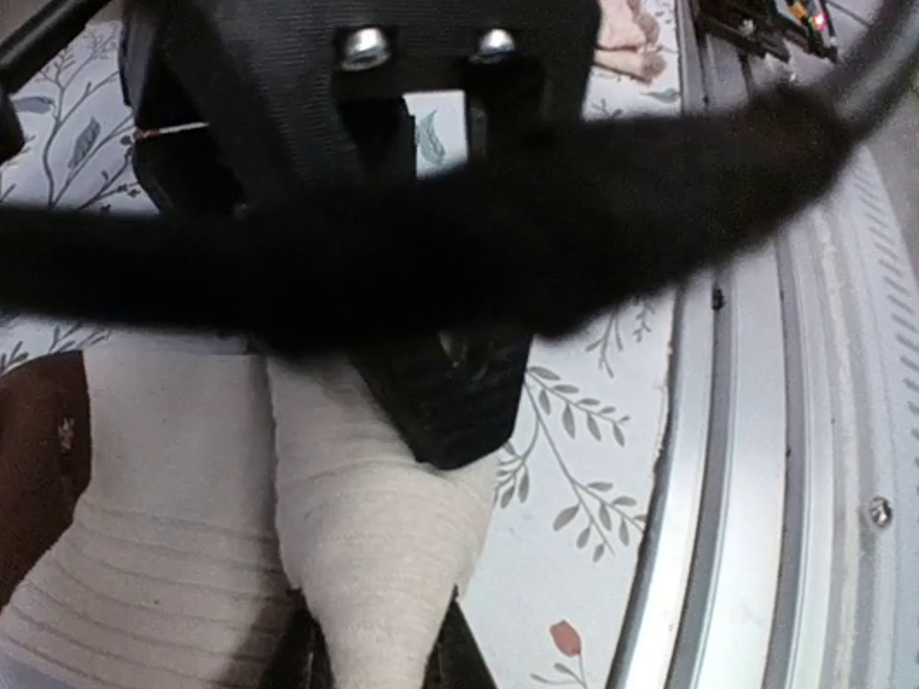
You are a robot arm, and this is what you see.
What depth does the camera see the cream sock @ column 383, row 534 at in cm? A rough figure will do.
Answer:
Close to 8 cm.
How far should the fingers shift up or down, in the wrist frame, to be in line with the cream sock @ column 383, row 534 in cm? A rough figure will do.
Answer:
Shift 2 cm up to line up.
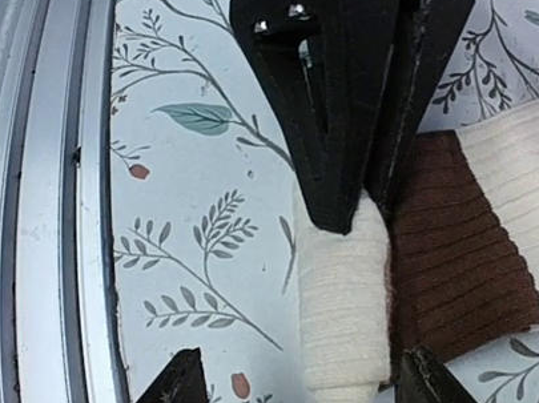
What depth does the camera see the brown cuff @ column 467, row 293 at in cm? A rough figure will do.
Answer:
Close to 12 cm.
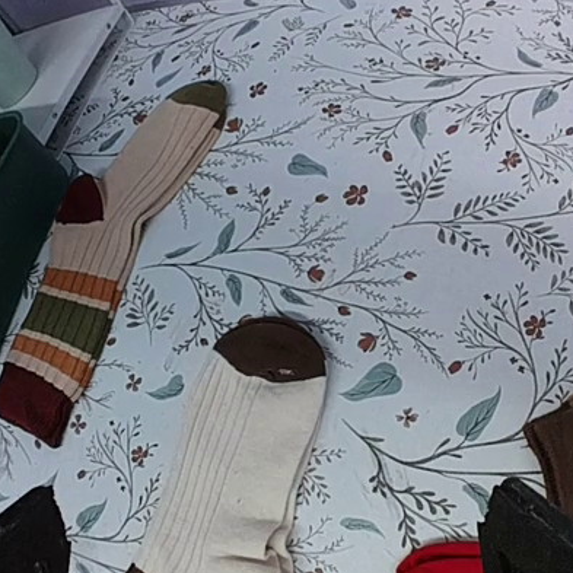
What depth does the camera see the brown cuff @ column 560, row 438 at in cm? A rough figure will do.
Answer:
Close to 21 cm.
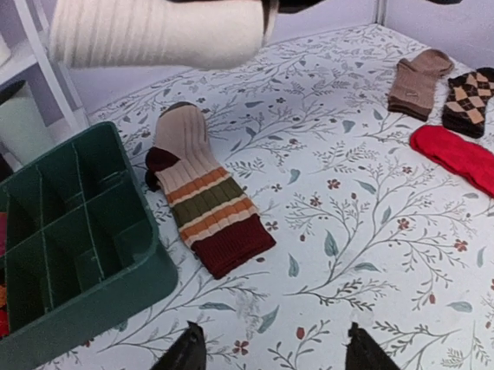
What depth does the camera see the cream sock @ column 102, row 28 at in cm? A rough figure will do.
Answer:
Close to 8 cm.
